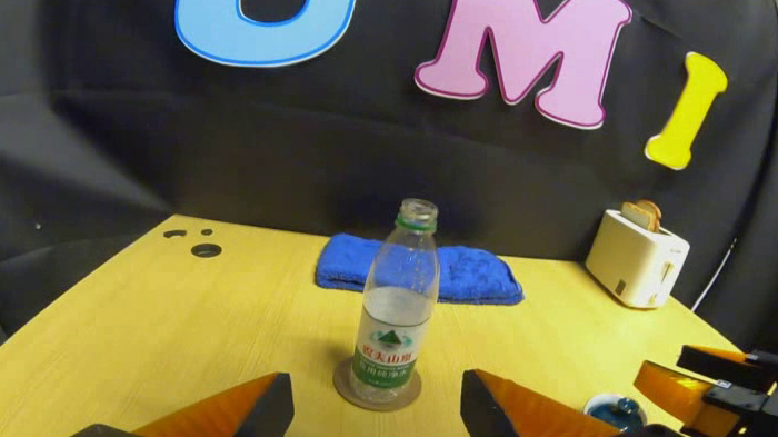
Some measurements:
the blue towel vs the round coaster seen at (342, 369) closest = the round coaster
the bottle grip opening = 5.7 centimeters
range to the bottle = 26.3 centimeters
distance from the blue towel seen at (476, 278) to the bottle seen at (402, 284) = 32.5 centimeters
